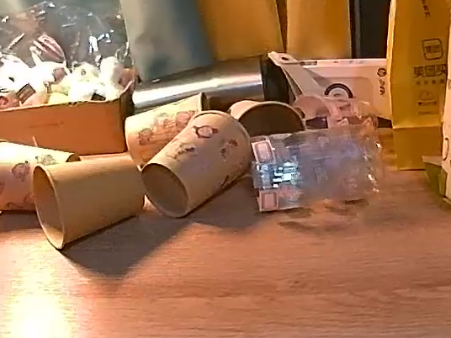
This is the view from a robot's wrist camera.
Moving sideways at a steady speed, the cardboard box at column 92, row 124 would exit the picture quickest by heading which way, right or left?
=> Left.
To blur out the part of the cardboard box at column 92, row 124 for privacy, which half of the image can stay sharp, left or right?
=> Right.
